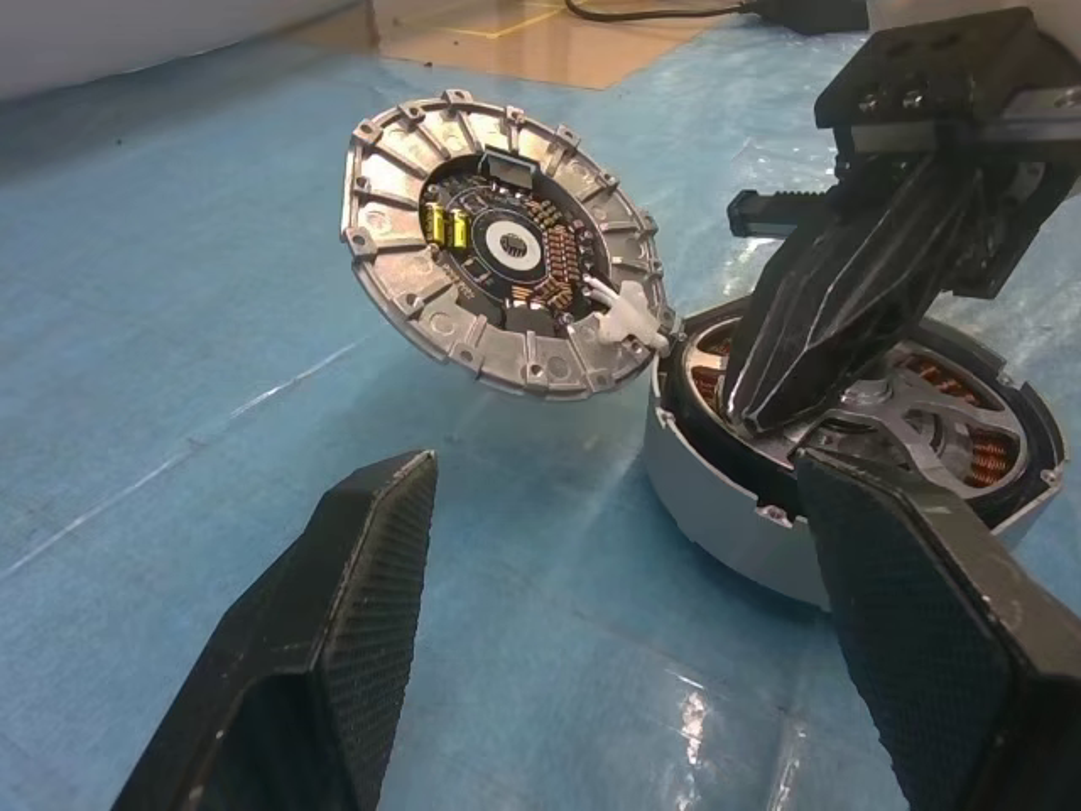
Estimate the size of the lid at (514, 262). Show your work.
Actual size ≈ 8.9 cm
Edge pixels: (383, 112), (619, 382)
Size in pixels = sqrt((619 - 383)^2 + (382 - 112)^2) = 359 px
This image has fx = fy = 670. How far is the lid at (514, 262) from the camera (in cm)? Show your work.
Distance = focal length * actual size / size in pixels = 670 * 8.9 / 359 = 16.6 cm
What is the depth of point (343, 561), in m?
0.07
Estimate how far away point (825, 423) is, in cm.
15.2
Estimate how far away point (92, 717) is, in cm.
14.2
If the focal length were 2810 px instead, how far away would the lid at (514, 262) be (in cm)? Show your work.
Distance = focal length * actual size / size in pixels = 2810 * 8.9 / 359 = 69.7 cm
